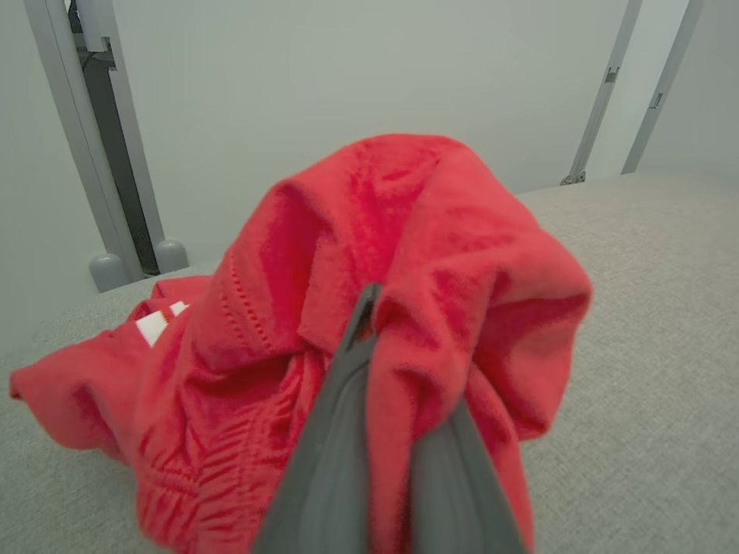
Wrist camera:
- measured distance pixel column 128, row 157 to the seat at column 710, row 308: 62.2 cm
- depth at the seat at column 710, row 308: 26.1 cm
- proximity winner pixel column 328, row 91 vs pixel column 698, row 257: pixel column 698, row 257
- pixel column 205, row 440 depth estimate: 10.7 cm
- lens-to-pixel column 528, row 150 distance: 92.7 cm
